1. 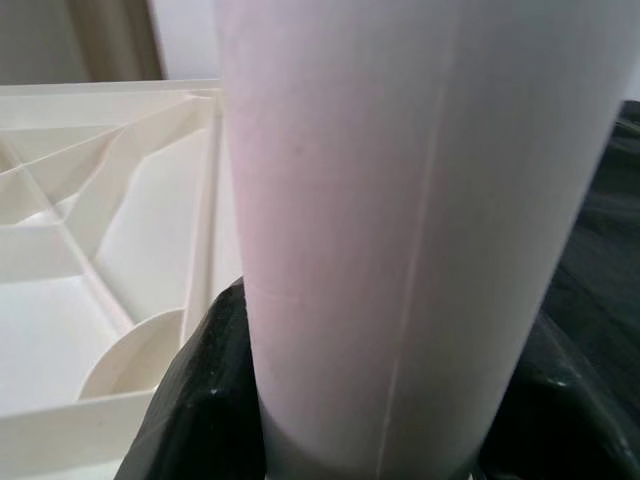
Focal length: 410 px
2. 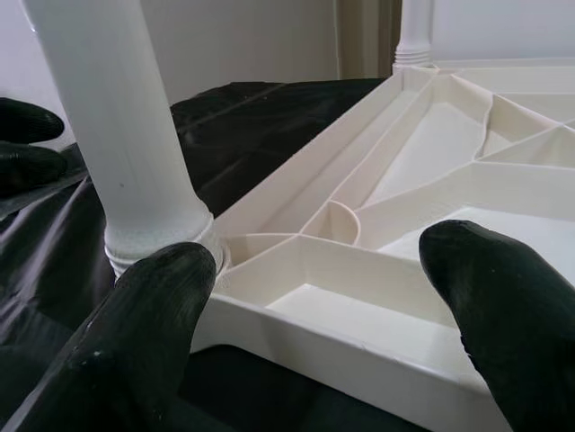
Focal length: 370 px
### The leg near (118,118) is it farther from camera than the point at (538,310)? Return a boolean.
True

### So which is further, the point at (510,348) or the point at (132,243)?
The point at (132,243)

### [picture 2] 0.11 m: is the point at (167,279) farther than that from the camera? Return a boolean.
False

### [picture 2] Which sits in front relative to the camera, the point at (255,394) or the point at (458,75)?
The point at (255,394)

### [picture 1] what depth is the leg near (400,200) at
About 0.046 m

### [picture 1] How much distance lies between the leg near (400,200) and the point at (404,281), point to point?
About 0.011 m

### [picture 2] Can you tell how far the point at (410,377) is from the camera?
About 0.103 m

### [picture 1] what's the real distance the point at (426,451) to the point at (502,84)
About 0.048 m

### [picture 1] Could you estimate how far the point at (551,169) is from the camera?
About 0.047 m

